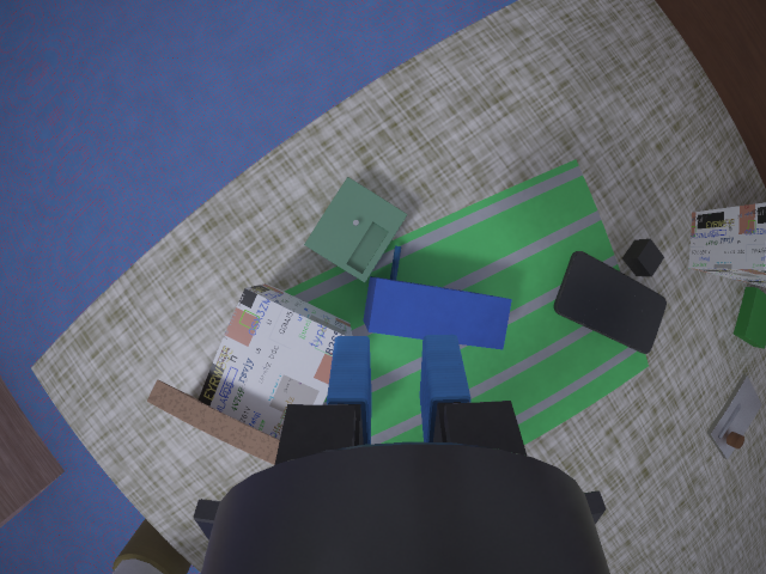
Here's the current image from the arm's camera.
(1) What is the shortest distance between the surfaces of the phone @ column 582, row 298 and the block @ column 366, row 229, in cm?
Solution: 18.8
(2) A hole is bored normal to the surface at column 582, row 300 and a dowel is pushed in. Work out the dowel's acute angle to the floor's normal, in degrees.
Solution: 0
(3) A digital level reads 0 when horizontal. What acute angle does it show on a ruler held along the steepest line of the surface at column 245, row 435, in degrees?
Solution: 23
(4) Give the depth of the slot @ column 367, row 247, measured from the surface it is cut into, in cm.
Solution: 0.9
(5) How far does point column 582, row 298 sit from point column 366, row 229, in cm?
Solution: 25.0
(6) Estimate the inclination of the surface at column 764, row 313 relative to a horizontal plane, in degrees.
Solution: 0
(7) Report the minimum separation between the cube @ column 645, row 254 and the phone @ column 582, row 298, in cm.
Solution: 0.7
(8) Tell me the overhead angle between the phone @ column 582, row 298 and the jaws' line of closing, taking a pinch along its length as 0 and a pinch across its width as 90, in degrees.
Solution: 23
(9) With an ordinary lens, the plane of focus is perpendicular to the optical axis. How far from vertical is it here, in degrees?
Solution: 84
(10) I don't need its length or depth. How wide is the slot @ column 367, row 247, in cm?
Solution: 1.6
